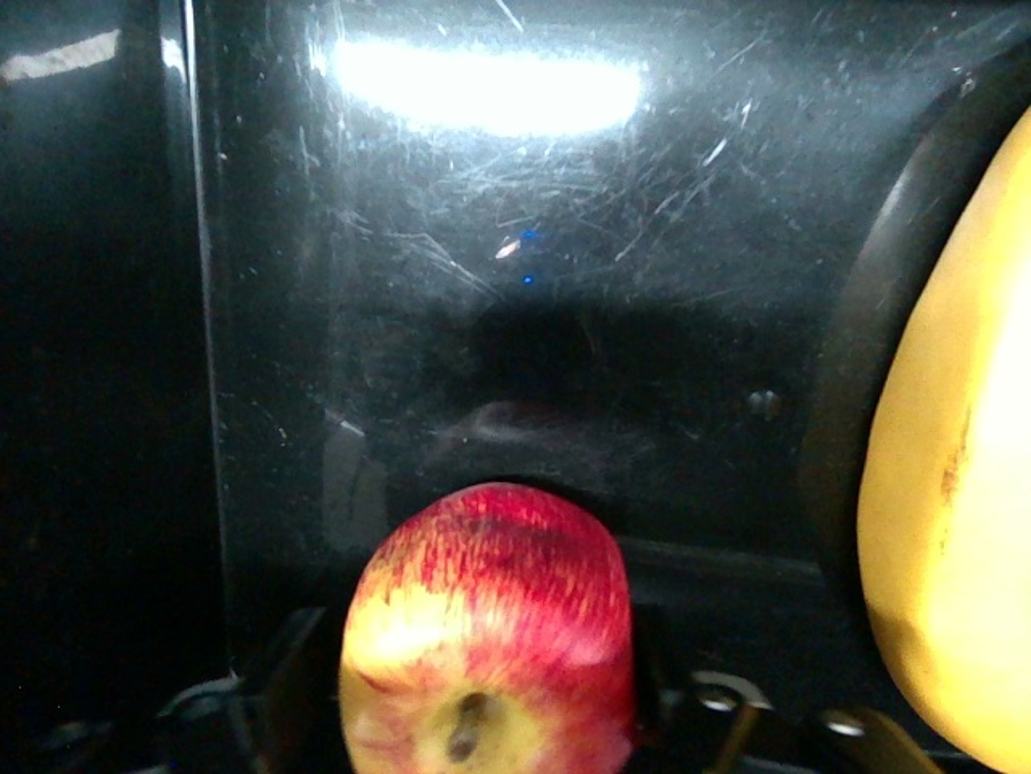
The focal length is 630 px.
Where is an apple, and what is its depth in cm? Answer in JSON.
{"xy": [487, 637], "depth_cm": 11.3}
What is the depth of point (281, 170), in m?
0.155
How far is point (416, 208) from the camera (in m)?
0.156
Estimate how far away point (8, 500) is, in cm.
12.1
